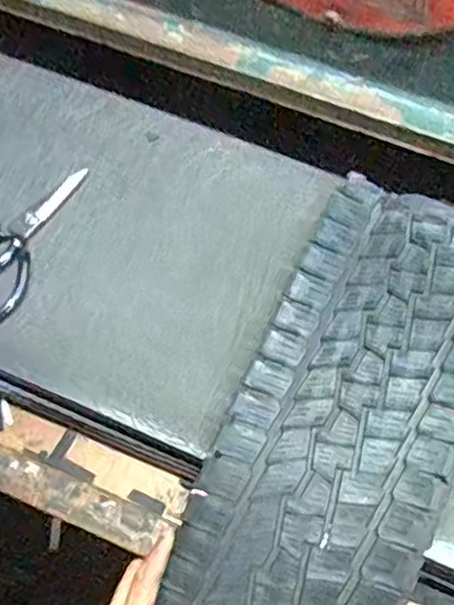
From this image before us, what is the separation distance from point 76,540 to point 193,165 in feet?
3.70

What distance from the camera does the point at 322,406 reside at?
48.4cm

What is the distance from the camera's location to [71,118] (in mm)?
668

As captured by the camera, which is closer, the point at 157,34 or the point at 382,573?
the point at 382,573

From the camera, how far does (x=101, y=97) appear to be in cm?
67.6

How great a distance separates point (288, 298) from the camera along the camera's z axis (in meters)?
0.51

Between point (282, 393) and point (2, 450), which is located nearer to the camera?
point (282, 393)

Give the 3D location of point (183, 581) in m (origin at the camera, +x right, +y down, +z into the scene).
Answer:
(-0.036, 0.222, 0.471)

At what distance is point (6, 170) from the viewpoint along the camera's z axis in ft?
2.10

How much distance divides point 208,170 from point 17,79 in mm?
234

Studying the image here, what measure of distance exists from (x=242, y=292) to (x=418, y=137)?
0.20m

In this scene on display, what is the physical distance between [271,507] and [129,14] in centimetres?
44.1

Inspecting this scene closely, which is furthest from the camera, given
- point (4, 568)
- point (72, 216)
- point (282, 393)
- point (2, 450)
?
point (4, 568)

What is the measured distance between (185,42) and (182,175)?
116mm

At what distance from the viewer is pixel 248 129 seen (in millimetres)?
634

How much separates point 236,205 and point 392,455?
284 millimetres

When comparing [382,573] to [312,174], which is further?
[312,174]

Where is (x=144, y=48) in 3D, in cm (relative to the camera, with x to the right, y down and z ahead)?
(-7.4, -23.1, 60.6)

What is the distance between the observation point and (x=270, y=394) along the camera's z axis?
49.0 cm

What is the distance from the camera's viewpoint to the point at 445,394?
1.532 feet

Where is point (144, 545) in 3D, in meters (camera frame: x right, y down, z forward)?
(-0.068, 0.199, 0.490)

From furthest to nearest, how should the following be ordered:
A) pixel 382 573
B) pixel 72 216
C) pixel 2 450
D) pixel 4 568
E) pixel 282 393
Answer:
1. pixel 4 568
2. pixel 72 216
3. pixel 2 450
4. pixel 282 393
5. pixel 382 573

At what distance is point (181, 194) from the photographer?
618 millimetres
